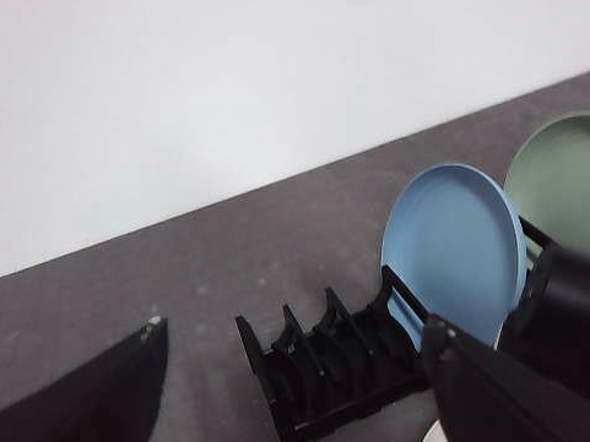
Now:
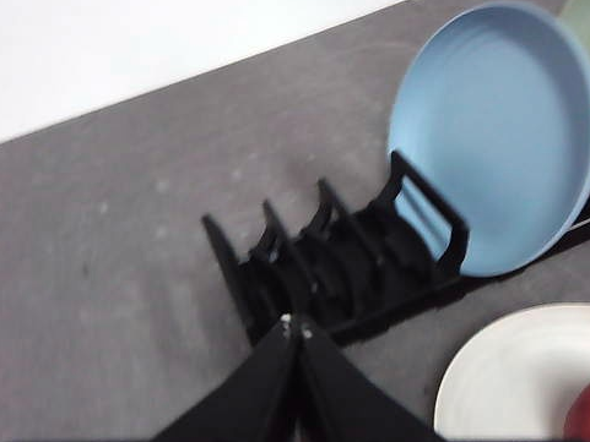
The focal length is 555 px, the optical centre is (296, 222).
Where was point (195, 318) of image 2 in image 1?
[228, 400]
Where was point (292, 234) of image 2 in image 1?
[306, 330]
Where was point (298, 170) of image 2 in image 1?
[311, 278]
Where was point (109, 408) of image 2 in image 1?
out of view
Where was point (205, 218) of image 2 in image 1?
[237, 317]
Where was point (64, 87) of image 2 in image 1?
[123, 209]
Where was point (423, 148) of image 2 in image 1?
[407, 264]
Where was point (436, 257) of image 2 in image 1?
[419, 351]
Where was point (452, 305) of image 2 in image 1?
[432, 390]
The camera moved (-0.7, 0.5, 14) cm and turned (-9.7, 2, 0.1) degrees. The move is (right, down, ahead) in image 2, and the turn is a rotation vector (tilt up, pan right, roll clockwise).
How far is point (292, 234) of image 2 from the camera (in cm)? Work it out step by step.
Same point in image 1: (306, 330)
Lens distortion: small
Corrected for the turn = (306, 330) rotated by (9.7, -2, -0.1) degrees = (287, 235)
Disparity in x = 287 − 292 = -5 px, too small to triangulate
Depth by eye ≈ 52.2 cm
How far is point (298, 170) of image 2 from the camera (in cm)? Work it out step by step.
Same point in image 1: (311, 278)
Lens distortion: small
Corrected for the turn = (311, 278) rotated by (9.7, -2, -0.1) degrees = (292, 184)
Disparity in y = 184 − 170 = 14 px
Pixels from centre = 184 − 222 = -38 px
Depth = (focal length × move down − pixels from centre × move ahead) ÷ disparity = (555 × 0.5 − (-38) × 14) ÷ 14 = (277.5 − (-532)) ÷ 14 = 809.5 ÷ 14 = 57.8 cm
